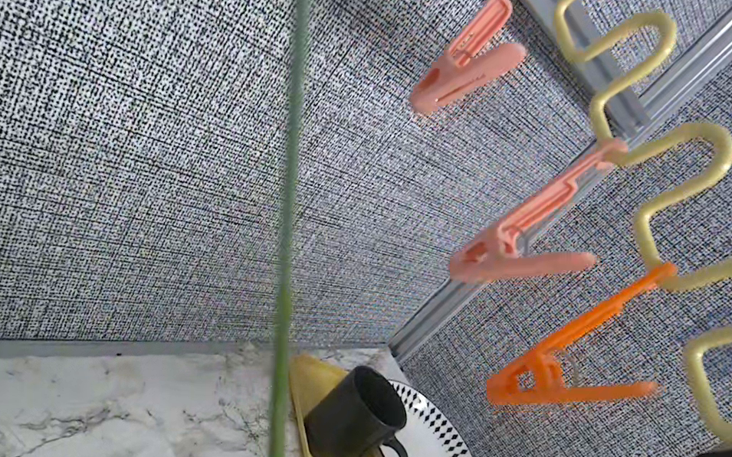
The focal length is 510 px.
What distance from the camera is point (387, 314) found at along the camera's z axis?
859mm

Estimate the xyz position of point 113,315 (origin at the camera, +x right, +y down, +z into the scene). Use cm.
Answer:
(-25.8, 8.3, 48.2)

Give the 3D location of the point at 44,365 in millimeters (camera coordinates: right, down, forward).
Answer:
(-284, 112, 398)

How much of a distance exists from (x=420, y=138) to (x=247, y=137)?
21.9cm

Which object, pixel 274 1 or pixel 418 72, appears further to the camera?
pixel 418 72

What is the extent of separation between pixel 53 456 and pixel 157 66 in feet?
0.97

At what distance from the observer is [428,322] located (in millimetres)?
922

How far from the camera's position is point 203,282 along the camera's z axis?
0.54 meters

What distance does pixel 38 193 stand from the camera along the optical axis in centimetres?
36.3

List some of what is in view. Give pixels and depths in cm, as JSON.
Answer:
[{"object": "black cup", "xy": [354, 419], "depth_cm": 53.9}]

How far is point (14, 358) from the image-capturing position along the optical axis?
1.281 ft

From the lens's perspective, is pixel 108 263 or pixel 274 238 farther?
pixel 274 238

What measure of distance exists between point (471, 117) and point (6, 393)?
0.54m

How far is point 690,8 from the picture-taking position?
726 mm

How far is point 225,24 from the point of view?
0.38 meters

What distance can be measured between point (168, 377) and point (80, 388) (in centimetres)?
9.8

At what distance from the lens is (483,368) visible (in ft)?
2.87

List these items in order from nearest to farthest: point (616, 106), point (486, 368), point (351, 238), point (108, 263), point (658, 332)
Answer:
1. point (108, 263)
2. point (351, 238)
3. point (616, 106)
4. point (658, 332)
5. point (486, 368)
